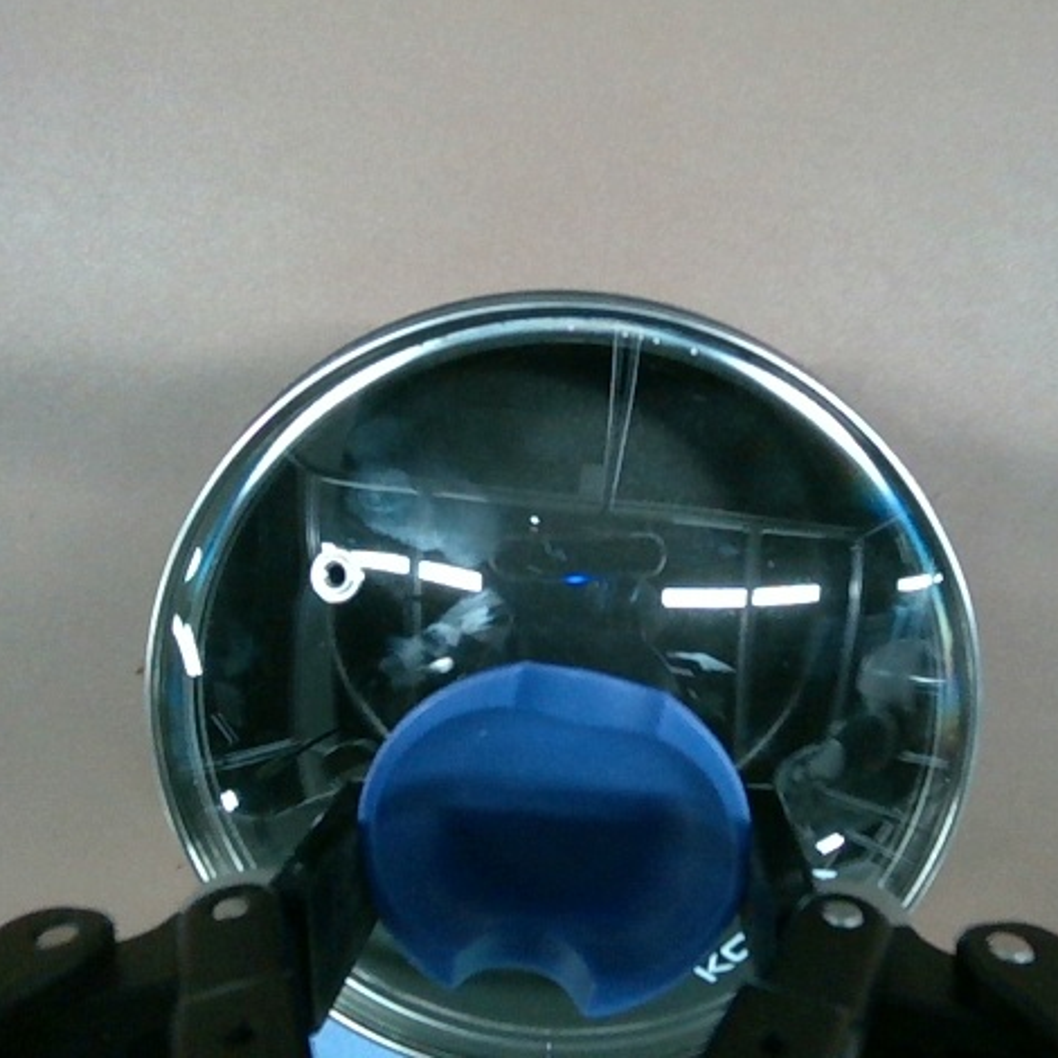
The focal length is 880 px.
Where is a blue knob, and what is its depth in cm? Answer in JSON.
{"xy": [552, 845], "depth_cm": 13.7}
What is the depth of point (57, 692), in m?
0.270
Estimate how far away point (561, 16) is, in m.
0.233
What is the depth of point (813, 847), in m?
0.190
